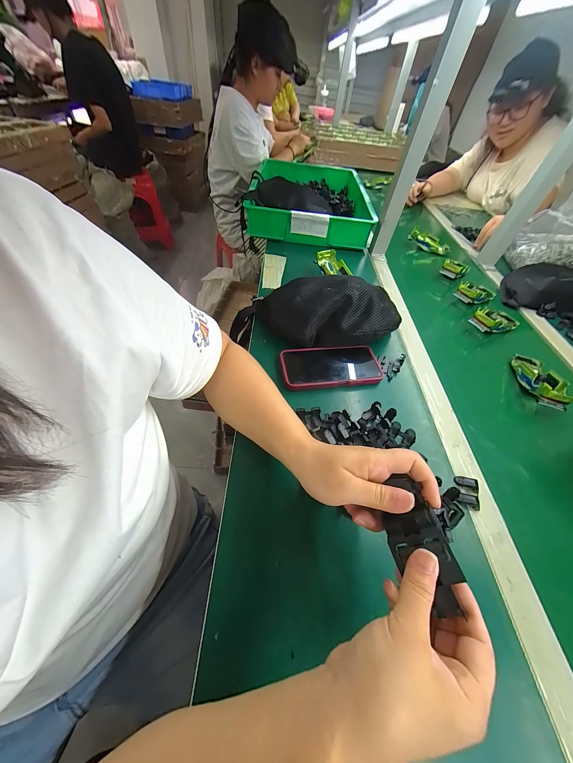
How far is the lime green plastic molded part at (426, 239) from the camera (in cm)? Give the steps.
Opposite edges: (410, 233), (446, 255)
Actual span ≈ 13.3 cm
Span in pixels = √((446 - 410)² + (255 - 233)²) = 42 px
Focal length ≈ 250 px
Distance = focal length × actual span / span in pixels = 250 × 13.3 / 42 = 79.2 cm
